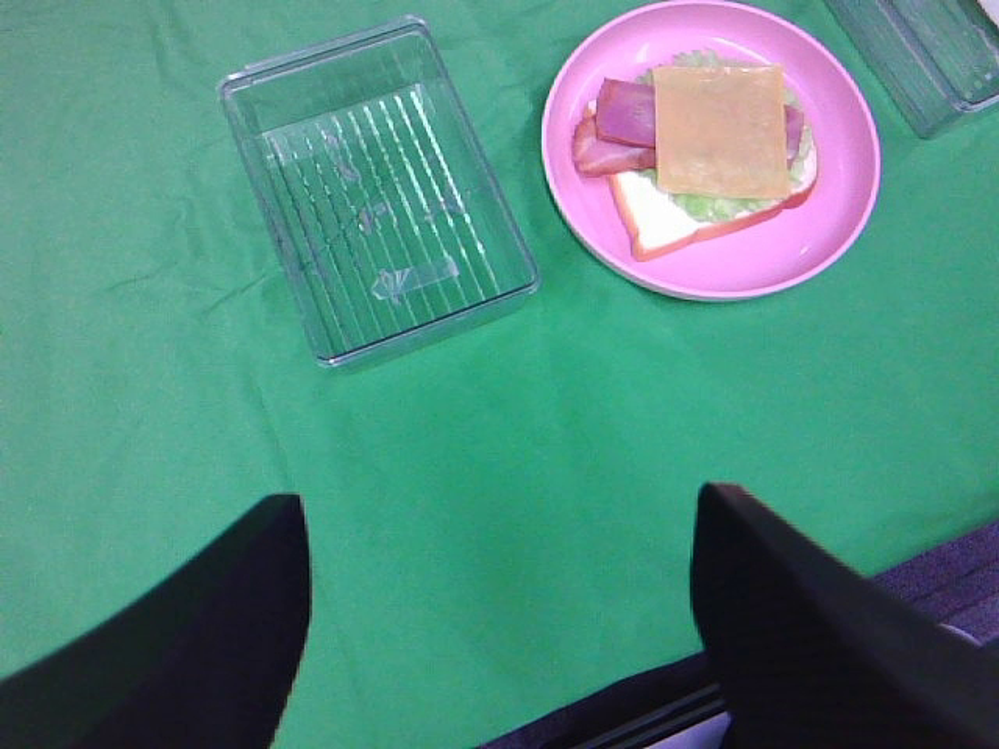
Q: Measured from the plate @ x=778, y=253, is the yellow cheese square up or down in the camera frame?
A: up
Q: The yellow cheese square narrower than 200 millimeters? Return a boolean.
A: true
